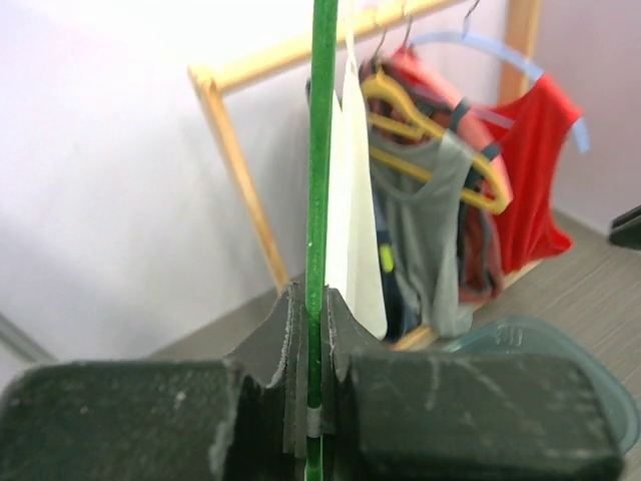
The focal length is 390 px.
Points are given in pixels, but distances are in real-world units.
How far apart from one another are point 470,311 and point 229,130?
0.54 m

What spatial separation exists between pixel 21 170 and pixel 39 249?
0.14 meters

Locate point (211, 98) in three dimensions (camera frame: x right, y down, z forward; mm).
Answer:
(-116, -153, 415)

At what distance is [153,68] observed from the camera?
0.59m

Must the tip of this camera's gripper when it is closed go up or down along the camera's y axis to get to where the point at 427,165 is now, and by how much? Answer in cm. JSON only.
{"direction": "up", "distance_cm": 12.4}

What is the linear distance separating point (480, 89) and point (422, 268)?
1.774 feet

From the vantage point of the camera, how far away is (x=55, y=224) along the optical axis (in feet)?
2.09

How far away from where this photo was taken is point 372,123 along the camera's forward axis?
0.59 metres

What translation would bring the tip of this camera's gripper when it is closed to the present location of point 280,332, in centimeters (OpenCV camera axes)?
(-0.6, 0.3, -5.5)

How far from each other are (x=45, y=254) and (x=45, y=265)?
2.3 cm

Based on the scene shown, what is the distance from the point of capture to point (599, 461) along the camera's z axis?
2.9 cm

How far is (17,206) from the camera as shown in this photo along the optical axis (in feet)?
1.96

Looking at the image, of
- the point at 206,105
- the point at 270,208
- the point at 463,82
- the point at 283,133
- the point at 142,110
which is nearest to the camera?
the point at 206,105

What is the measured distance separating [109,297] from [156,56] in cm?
45.1

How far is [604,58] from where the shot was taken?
76.5 cm

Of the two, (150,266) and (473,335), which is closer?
(473,335)

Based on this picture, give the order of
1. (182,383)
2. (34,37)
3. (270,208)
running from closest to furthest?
(182,383) < (34,37) < (270,208)

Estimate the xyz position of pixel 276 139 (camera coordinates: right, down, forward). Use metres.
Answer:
(-0.085, -0.197, 0.754)

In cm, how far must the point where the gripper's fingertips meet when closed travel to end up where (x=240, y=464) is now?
11.1

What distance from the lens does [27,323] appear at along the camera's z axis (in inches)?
27.59

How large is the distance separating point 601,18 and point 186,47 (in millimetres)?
762

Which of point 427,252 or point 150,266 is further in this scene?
point 150,266

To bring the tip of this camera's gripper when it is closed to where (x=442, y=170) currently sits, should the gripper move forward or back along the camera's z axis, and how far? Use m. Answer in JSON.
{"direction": "forward", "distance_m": 0.359}

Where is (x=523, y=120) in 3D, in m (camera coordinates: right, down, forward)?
(0.283, -0.171, 0.547)

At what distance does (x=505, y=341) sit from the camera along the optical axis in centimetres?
70.1

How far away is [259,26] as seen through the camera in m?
0.63
